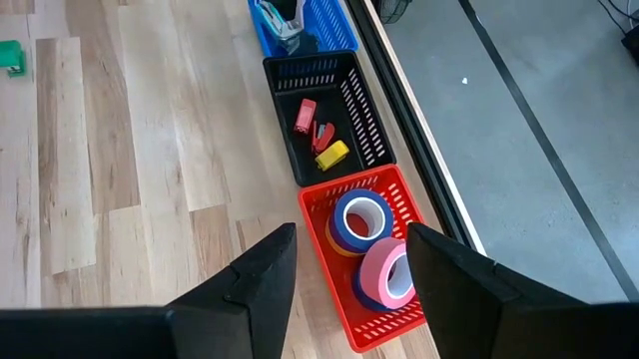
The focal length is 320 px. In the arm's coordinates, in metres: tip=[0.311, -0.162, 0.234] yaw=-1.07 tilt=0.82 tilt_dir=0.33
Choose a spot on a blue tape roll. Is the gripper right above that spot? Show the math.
Blue tape roll: at (360, 202)
Spot straight below the gripper: (290, 299)
Gap right in the picture ≈ 0.063 m
Gap up in the picture ≈ 0.090 m
Picture right, in the arm's axes = (cos(yaw), sin(yaw)) = (cos(-1.07), sin(-1.07)) = (0.480, -0.877)
Picture up, in the arm's axes = (-sin(yaw), cos(yaw)) = (0.877, 0.480)
Move = gap right · picture right + gap up · picture up = 0.063 · (0.480, -0.877) + 0.090 · (0.877, 0.480) = (0.109, -0.012) m
New position = tip + move = (0.311, -0.162) + (0.109, -0.012) = (0.420, -0.174) m
Distance to move = √(0.109² + (-0.012)²) = 0.110 m
Lined up (within 0.02 m)? 0.110 ≥ 0.02, so no
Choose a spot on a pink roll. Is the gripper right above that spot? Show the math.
Pink roll: at (386, 287)
Spot straight below the gripper: (290, 299)
Gap right in the picture ≈ 0.080 m
Gap up in the picture ≈ 0.006 m
Picture right, in the arm's axes = (cos(yaw), sin(yaw)) = (cos(-1.07), sin(-1.07)) = (0.480, -0.877)
Picture up, in the arm's axes = (-sin(yaw), cos(yaw)) = (0.877, 0.480)
Move = gap right · picture right + gap up · picture up = 0.080 · (0.480, -0.877) + 0.006 · (0.877, 0.480) = (0.044, -0.067) m
New position = tip + move = (0.311, -0.162) + (0.044, -0.067) = (0.355, -0.229) m
Distance to move = √(0.044² + (-0.067)²) = 0.080 m
Lined up (within 0.02 m)? 0.080 ≥ 0.02, so no
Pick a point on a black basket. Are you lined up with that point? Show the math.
Black basket: at (320, 78)
Spot straight below the gripper: (290, 299)
Gap right in the picture ≈ 0.022 m
Gap up in the picture ≈ 0.263 m
Picture right, in the arm's axes = (cos(yaw), sin(yaw)) = (cos(-1.07), sin(-1.07)) = (0.480, -0.877)
Picture up, in the arm's axes = (-sin(yaw), cos(yaw)) = (0.877, 0.480)
Move = gap right · picture right + gap up · picture up = 0.022 · (0.480, -0.877) + 0.263 · (0.877, 0.480) = (0.241, 0.107) m
New position = tip + move = (0.311, -0.162) + (0.241, 0.107) = (0.552, -0.055) m
Distance to move = √(0.241² + 0.107²) = 0.264 m
Lined up (within 0.02 m)? 0.264 ≥ 0.02, so no
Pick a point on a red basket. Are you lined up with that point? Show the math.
Red basket: at (371, 327)
Spot straight below the gripper: (290, 299)
Gap right in the picture ≈ 0.078 m
Gap up in the picture ≈ -0.026 m
Picture right, in the arm's axes = (cos(yaw), sin(yaw)) = (cos(-1.07), sin(-1.07)) = (0.480, -0.877)
Picture up, in the arm's axes = (-sin(yaw), cos(yaw)) = (0.877, 0.480)
Move = gap right · picture right + gap up · picture up = 0.078 · (0.480, -0.877) + (-0.026) · (0.877, 0.480) = (0.015, -0.081) m
New position = tip + move = (0.311, -0.162) + (0.015, -0.081) = (0.326, -0.243) m
Distance to move = √(0.015² + (-0.081)²) = 0.082 m
Lined up (within 0.02 m)? 0.082 ≥ 0.02, so no
